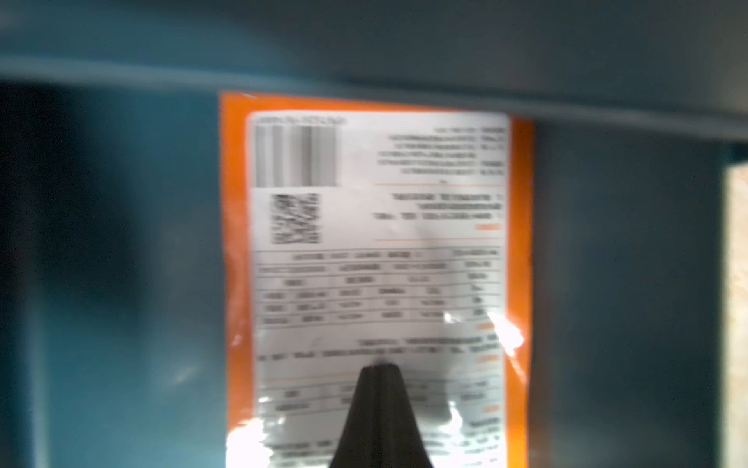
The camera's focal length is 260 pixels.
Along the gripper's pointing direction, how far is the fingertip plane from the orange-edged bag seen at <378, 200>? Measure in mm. 19 mm
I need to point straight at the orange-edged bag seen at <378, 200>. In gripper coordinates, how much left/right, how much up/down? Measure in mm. 1 mm right; 58 mm up
